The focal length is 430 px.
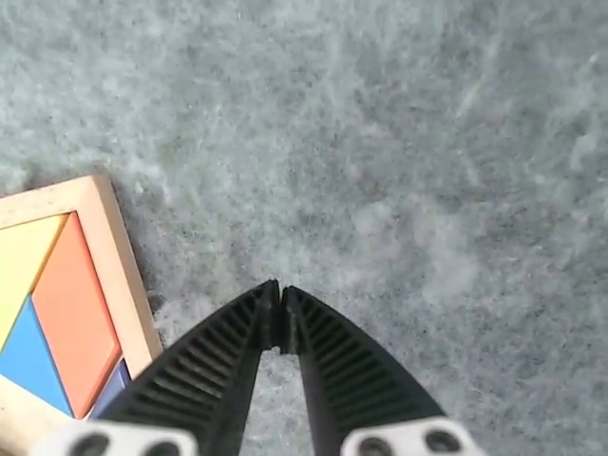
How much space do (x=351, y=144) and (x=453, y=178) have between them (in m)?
0.034

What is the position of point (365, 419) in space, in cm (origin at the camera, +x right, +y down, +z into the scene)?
(1.0, 3.6, 8.1)

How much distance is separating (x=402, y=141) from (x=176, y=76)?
7.5cm

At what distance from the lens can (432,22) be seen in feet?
0.420

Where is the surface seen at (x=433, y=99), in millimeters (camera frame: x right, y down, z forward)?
(37, -40, 132)

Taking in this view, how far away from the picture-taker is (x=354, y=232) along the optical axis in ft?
0.465

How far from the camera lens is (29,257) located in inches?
5.67

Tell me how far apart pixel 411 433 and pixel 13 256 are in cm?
14.0

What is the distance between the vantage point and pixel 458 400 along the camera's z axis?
0.148m

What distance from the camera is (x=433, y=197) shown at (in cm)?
13.7

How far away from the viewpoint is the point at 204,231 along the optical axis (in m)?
0.147

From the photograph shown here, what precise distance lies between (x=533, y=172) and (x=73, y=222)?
14.7cm

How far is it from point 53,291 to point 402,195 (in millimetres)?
121

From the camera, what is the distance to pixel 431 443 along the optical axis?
0.074 metres

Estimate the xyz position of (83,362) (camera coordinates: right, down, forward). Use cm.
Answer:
(-7.9, 4.6, 14.9)

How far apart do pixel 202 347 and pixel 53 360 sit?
84mm

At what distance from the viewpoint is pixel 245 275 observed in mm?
148

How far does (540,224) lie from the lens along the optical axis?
0.135 m
